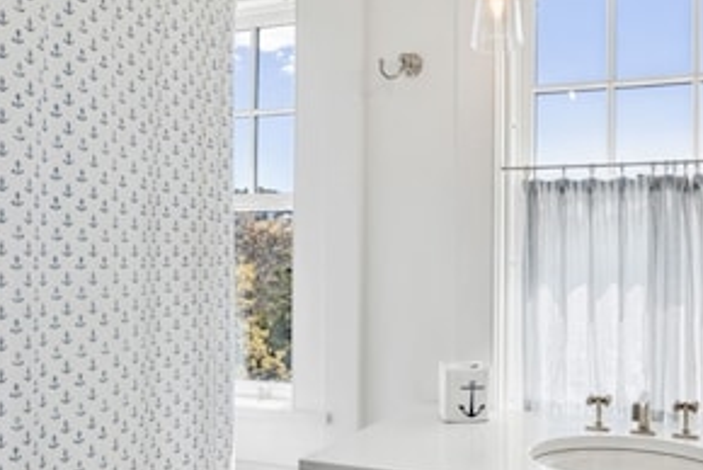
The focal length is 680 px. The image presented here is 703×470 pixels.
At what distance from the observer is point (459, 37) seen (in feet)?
6.90

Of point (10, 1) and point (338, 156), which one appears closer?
point (10, 1)

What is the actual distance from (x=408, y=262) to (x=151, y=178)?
30.7 inches

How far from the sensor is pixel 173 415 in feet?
6.24

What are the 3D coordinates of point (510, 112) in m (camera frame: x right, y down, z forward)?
(0.50, -0.37, 2.04)

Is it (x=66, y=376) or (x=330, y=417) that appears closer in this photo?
(x=66, y=376)

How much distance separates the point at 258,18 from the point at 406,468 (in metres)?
1.78

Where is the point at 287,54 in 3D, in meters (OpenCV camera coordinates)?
(-0.20, -0.63, 2.52)

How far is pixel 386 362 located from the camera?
218cm

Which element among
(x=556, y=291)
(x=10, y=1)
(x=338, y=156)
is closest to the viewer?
(x=10, y=1)

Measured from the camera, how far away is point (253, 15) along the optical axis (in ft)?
8.51

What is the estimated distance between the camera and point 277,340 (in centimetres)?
246

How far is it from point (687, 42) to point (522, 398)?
3.72 feet

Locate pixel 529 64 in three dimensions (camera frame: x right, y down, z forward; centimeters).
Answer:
(55, -52, 204)

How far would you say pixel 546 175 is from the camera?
1.97 m

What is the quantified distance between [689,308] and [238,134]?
5.47 ft

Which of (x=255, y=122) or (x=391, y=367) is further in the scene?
(x=255, y=122)

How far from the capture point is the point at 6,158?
5.12 ft

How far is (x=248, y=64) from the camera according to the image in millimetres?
2589

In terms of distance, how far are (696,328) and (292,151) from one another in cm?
147

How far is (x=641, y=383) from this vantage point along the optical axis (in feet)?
5.82

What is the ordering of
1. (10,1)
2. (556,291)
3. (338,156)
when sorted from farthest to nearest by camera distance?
(338,156) > (556,291) > (10,1)

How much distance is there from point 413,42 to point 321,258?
765 mm
